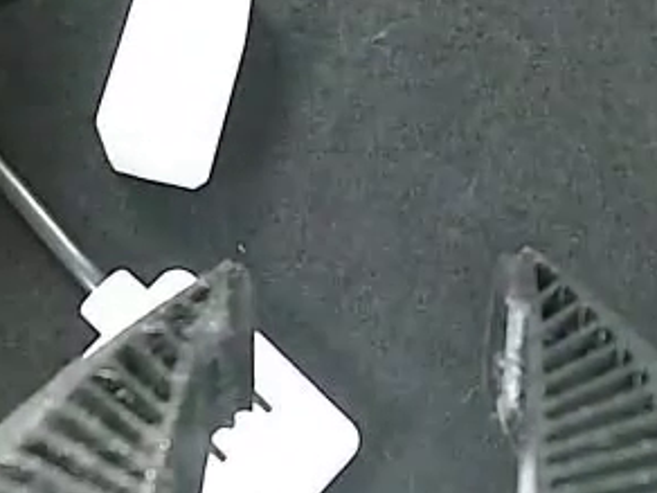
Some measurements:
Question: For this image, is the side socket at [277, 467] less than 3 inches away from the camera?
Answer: no

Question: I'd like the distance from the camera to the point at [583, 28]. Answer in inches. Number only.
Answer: 8.8

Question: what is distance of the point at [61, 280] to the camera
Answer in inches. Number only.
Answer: 8.2

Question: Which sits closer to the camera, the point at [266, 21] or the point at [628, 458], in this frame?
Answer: point at [628, 458]

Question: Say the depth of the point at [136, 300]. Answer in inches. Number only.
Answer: 7.7

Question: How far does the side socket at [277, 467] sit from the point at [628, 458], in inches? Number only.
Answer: 3.9

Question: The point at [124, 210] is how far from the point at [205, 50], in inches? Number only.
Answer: 1.6

